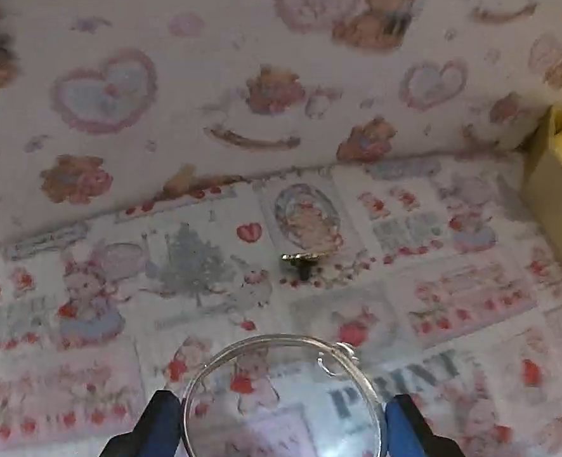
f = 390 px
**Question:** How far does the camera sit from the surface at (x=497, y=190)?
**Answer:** I'd say 196 millimetres.

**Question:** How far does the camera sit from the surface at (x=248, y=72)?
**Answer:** I'd say 131 millimetres.

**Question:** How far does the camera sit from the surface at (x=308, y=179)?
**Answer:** I'd say 183 millimetres.

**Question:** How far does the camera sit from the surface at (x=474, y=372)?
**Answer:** I'd say 134 millimetres.

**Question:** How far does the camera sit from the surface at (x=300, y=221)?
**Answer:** I'd say 169 millimetres.

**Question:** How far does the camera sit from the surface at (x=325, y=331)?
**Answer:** I'd say 141 millimetres.

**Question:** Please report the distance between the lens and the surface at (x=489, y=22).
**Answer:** Roughly 132 millimetres.

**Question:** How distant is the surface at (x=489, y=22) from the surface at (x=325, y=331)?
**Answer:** Close to 147 millimetres.

